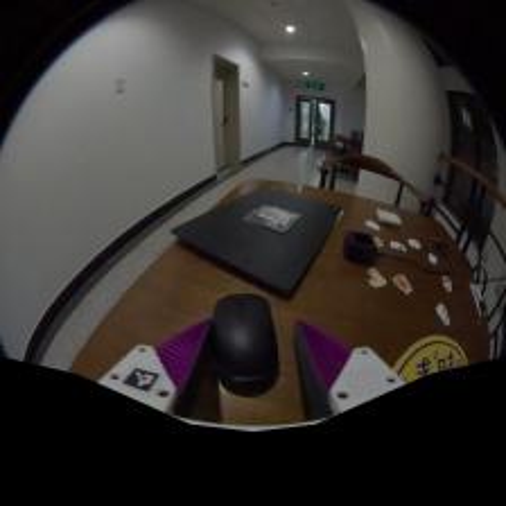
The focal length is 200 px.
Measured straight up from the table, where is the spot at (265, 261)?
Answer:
approximately 0.6 inches
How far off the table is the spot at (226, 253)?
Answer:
approximately 0.6 inches
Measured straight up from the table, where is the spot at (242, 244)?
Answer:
approximately 0.6 inches
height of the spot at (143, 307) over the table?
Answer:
approximately 0.0 inches
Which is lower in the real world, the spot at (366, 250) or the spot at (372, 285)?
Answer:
the spot at (372, 285)
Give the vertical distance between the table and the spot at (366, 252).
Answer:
approximately 0.9 inches
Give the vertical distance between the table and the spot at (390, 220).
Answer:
approximately 0.7 inches
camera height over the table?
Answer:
approximately 7.5 inches
